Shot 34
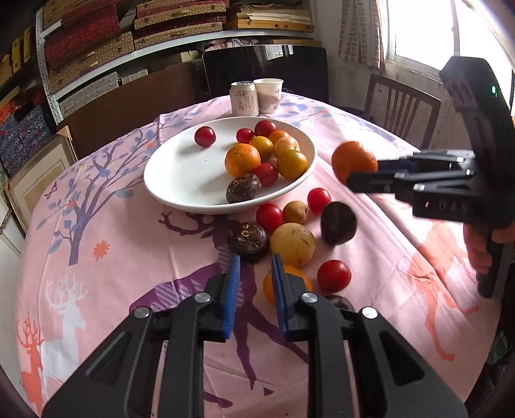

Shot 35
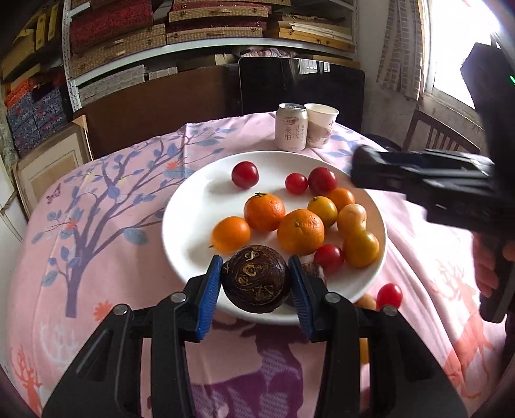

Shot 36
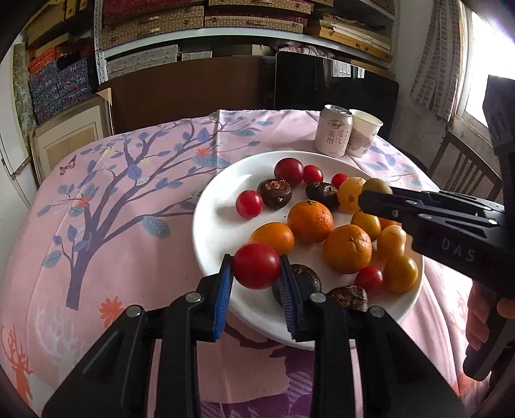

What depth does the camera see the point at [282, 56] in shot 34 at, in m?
Approx. 1.006 m.
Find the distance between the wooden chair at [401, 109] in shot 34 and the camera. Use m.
Approx. 0.607 m.
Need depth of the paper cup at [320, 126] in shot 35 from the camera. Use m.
Approx. 0.356 m.
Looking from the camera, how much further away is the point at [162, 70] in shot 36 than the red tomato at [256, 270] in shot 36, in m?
Approx. 0.612 m.
